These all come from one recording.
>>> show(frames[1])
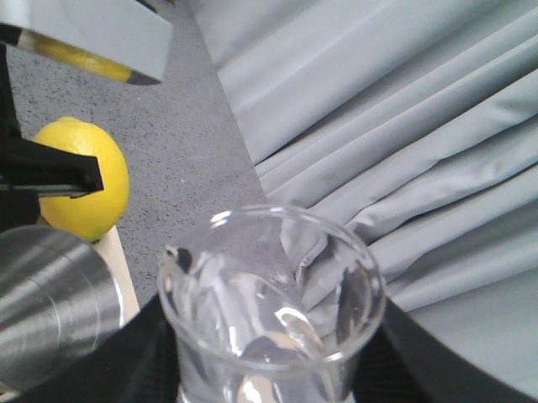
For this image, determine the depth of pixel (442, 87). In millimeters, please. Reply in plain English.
Estimated at 530 mm.
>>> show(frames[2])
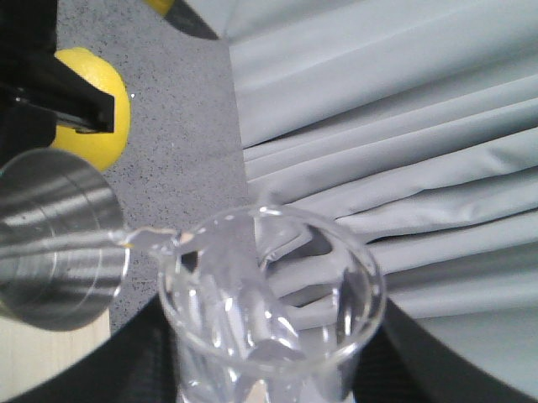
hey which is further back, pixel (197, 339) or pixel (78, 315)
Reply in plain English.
The farther one is pixel (78, 315).
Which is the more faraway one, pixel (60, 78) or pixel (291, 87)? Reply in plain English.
It would be pixel (291, 87).
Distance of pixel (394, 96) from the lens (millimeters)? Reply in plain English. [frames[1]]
About 556 mm from the camera.
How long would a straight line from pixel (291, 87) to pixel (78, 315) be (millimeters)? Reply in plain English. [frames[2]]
Looks like 580 mm.
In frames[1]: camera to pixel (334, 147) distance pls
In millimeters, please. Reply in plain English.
That's 600 mm.
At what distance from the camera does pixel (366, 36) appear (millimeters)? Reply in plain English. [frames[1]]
588 mm from the camera.
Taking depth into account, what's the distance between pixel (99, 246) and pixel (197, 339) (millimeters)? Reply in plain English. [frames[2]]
Close to 59 mm.
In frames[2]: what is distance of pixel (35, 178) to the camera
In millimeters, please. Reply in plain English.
Estimated at 108 mm.
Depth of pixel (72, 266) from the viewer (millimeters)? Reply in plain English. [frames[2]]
About 121 mm from the camera.
